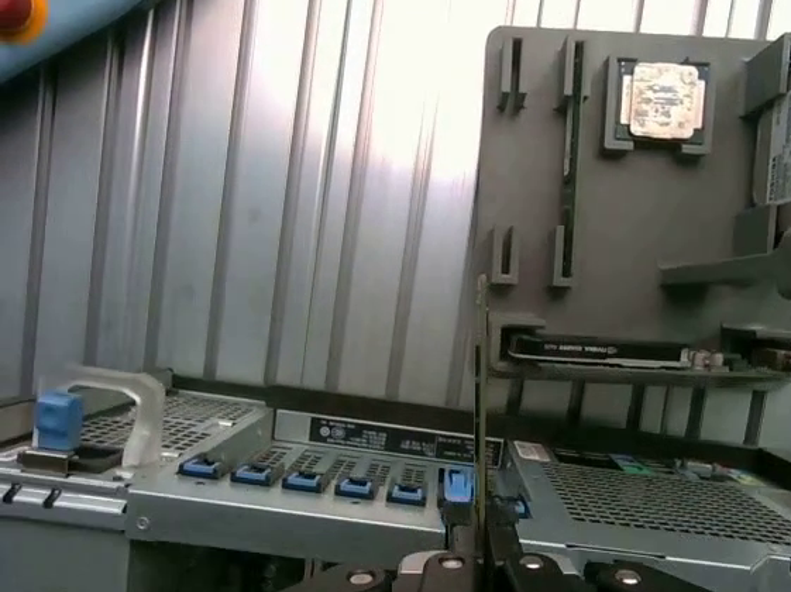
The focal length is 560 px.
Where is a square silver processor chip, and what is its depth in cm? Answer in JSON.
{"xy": [663, 99], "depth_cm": 32.8}
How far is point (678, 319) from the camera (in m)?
0.350
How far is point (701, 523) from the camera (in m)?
0.237
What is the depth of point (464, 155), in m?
0.349
